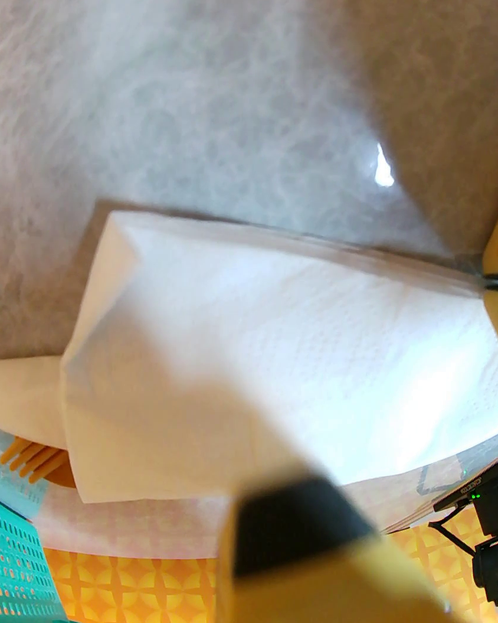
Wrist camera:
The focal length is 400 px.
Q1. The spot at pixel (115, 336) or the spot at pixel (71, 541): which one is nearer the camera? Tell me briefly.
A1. That's the spot at pixel (115, 336).

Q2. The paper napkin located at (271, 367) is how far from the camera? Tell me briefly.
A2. Around 8.5cm.

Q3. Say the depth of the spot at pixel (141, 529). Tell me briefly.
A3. 28.1cm, roughly.

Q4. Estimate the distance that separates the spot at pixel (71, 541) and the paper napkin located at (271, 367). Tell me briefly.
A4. ~44.0cm

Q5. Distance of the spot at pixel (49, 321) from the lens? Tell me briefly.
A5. Depth: 8.3cm.

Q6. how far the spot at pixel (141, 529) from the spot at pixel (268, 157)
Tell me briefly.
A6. About 31.7cm.

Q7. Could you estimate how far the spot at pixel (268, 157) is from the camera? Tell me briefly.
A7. Estimated at 5.9cm.

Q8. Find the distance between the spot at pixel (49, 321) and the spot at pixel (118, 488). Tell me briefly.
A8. That's roughly 5.1cm.

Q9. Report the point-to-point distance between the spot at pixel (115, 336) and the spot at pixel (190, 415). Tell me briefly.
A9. Around 2.7cm, point to point.

